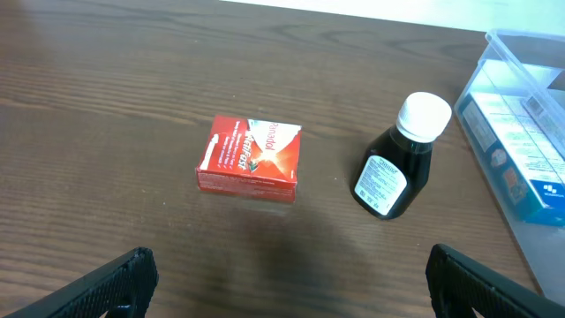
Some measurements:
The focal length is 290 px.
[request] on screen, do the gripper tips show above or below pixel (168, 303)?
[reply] In the image, the gripper tips are above pixel (168, 303).
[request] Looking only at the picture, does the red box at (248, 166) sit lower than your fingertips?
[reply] No.
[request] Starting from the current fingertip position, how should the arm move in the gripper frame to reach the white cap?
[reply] 9.0cm right, 1.7cm up and 10.6cm forward.
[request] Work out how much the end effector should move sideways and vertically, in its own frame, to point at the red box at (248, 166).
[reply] The gripper should go 3.0cm left and 4.0cm down.
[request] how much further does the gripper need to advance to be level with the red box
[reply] Estimated 14.5cm.
